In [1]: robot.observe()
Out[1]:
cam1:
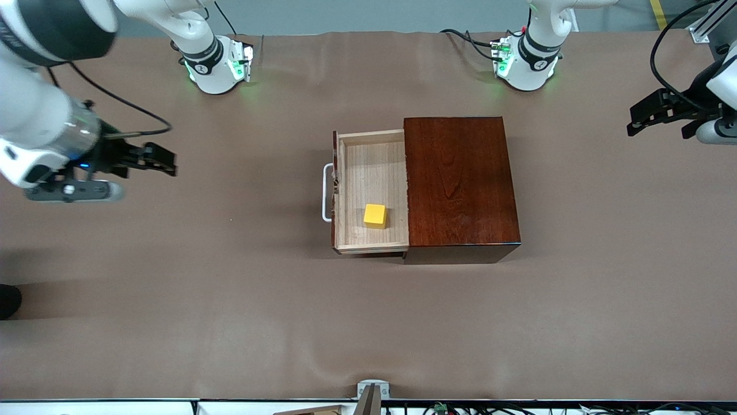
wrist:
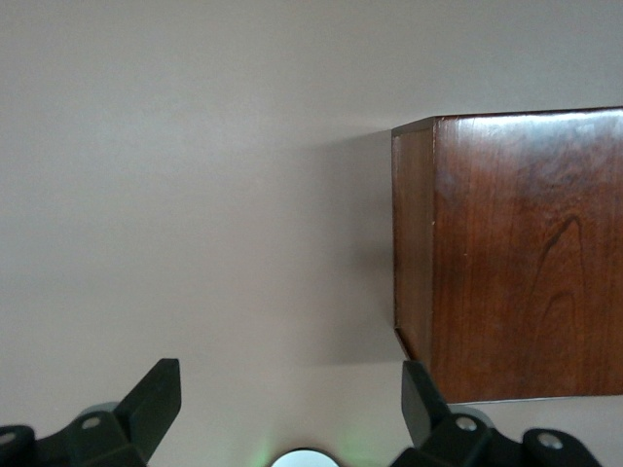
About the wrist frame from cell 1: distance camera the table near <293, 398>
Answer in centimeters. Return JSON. {"answer_cm": 69.8}
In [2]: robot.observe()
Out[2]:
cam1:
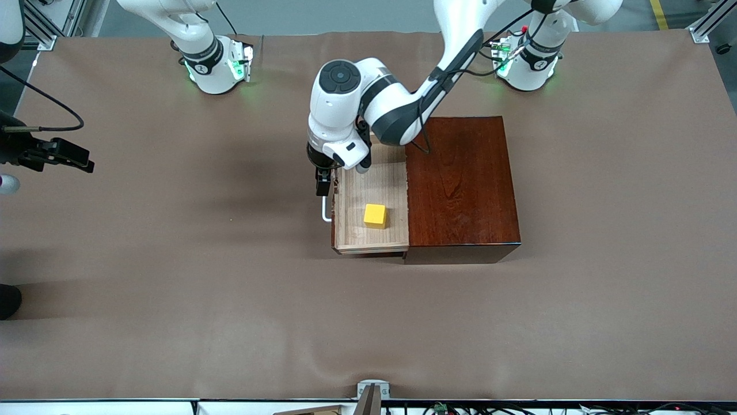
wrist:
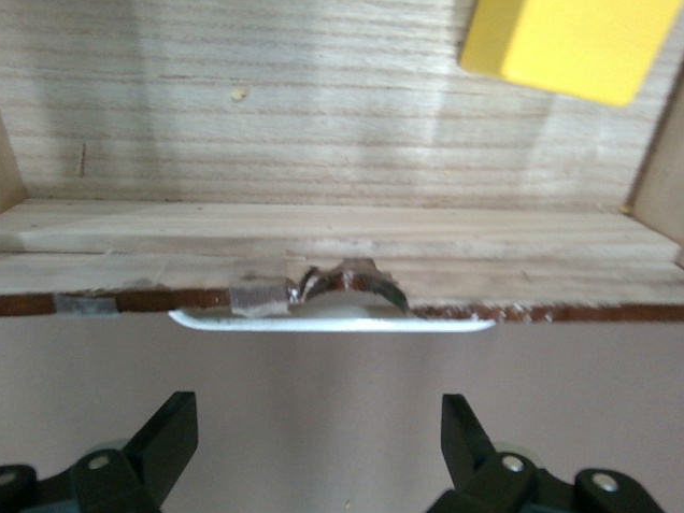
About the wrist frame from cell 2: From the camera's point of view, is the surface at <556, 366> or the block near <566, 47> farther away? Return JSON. {"answer": "surface at <556, 366>"}
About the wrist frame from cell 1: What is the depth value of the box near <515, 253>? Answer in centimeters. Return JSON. {"answer_cm": 42.4}
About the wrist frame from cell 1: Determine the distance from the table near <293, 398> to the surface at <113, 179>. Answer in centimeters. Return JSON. {"answer_cm": 49.6}
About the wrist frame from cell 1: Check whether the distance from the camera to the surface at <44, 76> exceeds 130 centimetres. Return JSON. {"answer": false}
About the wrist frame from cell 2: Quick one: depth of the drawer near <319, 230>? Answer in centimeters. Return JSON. {"answer_cm": 18.5}
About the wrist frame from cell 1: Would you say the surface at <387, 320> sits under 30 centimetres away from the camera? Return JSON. {"answer": false}
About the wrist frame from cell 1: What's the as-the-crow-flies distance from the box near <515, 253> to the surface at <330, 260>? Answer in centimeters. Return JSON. {"answer_cm": 29.7}
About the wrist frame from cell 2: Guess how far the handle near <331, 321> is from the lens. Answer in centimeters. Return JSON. {"answer_cm": 18.2}
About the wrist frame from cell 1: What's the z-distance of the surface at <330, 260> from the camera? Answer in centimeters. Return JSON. {"answer_cm": 64.2}
